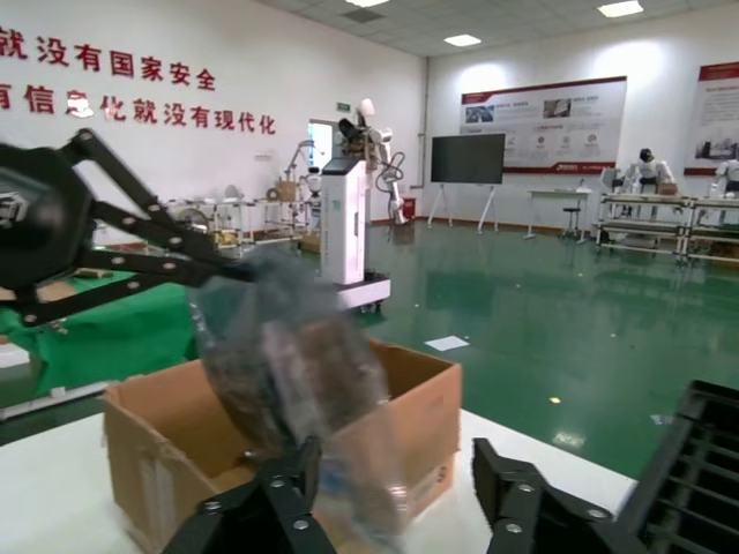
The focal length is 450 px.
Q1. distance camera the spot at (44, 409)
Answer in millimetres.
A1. roughly 2098 millimetres

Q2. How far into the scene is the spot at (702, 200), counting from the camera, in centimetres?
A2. roughly 561.3 centimetres

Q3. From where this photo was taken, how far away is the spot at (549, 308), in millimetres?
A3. roughly 3851 millimetres

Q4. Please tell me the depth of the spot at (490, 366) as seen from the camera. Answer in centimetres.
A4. roughly 266.5 centimetres

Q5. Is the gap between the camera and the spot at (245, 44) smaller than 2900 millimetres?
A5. no

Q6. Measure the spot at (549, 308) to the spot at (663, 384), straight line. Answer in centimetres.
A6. roughly 142.8 centimetres

